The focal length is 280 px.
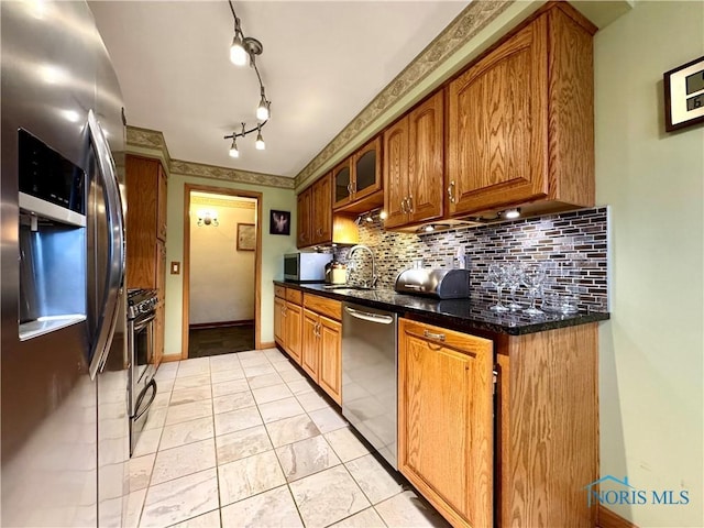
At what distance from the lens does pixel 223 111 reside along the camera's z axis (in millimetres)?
2291

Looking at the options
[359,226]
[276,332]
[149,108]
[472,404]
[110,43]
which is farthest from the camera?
[276,332]

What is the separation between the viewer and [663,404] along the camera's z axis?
1068 millimetres

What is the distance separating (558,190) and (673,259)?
47cm

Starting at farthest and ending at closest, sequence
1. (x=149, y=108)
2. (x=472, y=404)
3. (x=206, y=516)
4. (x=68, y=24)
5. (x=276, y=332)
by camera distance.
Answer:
(x=276, y=332) → (x=149, y=108) → (x=206, y=516) → (x=472, y=404) → (x=68, y=24)

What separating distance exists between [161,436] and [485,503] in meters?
1.90

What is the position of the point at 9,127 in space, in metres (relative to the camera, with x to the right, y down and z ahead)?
(-0.57, -0.23, 0.47)

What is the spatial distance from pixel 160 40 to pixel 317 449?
2.48 meters

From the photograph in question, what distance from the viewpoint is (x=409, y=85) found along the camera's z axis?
5.76 feet

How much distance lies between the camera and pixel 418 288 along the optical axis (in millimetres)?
1853

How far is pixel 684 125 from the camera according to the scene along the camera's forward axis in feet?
3.33

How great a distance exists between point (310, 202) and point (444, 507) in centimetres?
308

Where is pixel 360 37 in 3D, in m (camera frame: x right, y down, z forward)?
(0.04, -1.21, 1.52)

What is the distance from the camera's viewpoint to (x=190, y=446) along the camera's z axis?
1723 mm

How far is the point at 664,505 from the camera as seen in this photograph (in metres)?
1.06

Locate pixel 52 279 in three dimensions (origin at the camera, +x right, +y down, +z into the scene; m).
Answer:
(-0.67, 0.04, 0.63)

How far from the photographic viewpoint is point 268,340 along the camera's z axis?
3.86 m

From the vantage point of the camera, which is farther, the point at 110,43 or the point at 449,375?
the point at 110,43

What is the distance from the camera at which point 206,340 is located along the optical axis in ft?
14.0

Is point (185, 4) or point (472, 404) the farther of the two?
point (185, 4)

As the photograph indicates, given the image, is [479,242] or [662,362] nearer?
[662,362]

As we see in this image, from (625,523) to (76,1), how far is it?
8.21ft

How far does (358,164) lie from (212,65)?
48.5 inches
